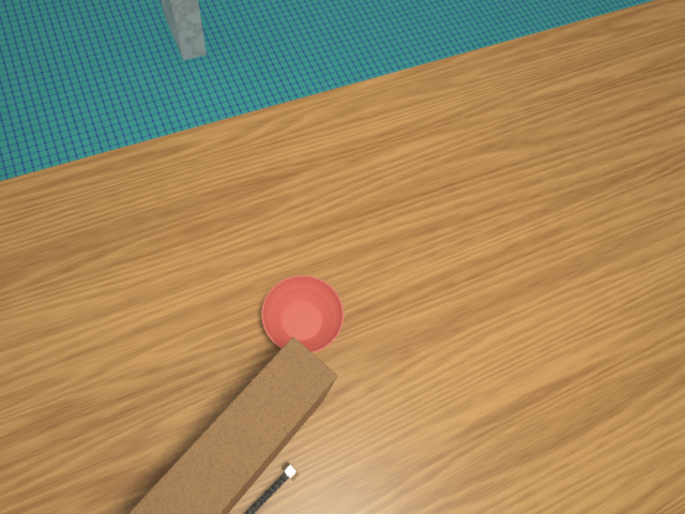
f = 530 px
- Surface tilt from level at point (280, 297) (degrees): 50 deg
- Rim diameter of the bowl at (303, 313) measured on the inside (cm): 9 centimeters
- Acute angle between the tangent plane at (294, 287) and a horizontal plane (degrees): 52 deg
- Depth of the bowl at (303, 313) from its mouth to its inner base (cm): 3 centimeters
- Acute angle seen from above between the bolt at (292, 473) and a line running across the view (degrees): 45 deg
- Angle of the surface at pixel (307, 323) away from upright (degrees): 90 deg
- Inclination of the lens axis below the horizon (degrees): 65 deg
